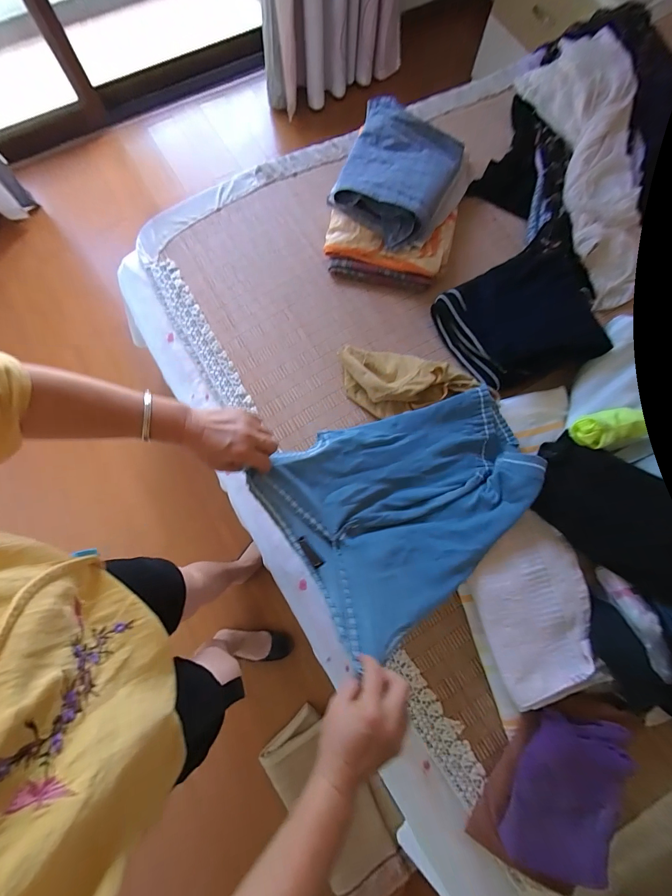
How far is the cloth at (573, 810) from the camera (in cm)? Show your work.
Endpoints: (599, 721), (563, 885)
Physical size ≈ 24.6 cm
Size in the image = √((599 − 563)² + (885 − 721)²) = 168 px
Focal length ≈ 360 px
Distance from the camera = focal length × physical size ÷ size in the image = 360 × 24.6 ÷ 168 = 52.7 cm
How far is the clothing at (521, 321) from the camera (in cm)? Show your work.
Endpoints: (437, 334), (586, 279)
Physical size ≈ 31.2 cm
Size in the image = √((586 − 437)² + (334 − 279)²) = 159 px
Distance from the camera = focal length × physical size ÷ size in the image = 360 × 31.2 ÷ 159 = 70.6 cm
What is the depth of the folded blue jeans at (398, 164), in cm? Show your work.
Endpoints: (458, 140), (386, 250)
Physical size ≈ 27.2 cm
Size in the image = √((458 − 386)² + (250 − 140)²) = 131 px
Distance from the camera = focal length × physical size ÷ size in the image = 360 × 27.2 ÷ 131 = 74.7 cm
